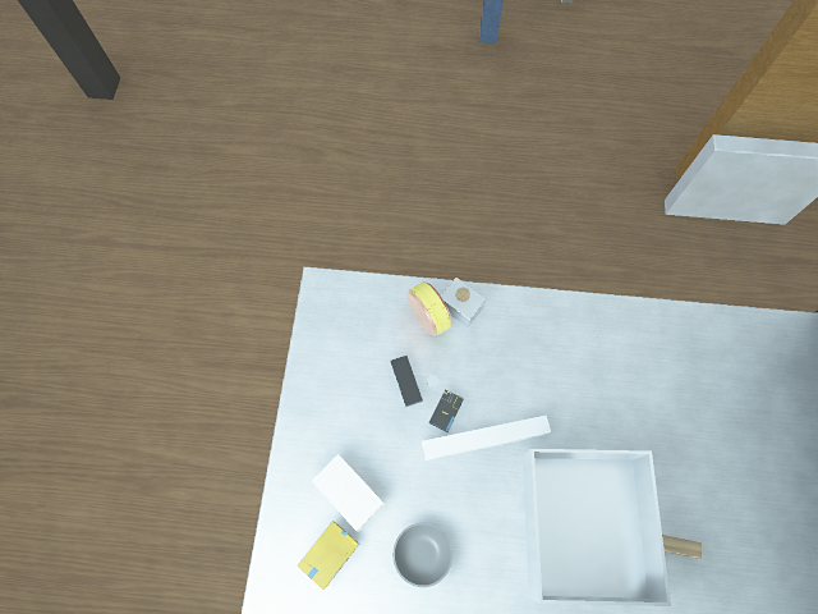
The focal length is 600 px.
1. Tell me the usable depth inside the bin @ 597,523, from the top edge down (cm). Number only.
7
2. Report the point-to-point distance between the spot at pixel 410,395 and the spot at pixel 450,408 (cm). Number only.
6
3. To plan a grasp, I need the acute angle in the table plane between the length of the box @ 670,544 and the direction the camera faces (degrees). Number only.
79
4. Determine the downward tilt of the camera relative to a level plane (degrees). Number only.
69
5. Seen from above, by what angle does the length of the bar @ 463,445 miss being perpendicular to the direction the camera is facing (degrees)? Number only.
12
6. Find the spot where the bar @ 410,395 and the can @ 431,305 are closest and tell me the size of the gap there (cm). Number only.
5
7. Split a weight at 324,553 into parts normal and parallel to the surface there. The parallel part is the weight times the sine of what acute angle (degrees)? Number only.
0
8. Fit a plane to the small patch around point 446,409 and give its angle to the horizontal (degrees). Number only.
0
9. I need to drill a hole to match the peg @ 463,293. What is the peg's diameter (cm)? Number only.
2
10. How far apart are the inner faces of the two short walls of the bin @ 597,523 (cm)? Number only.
19
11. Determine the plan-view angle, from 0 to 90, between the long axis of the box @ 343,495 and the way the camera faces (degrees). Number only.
45
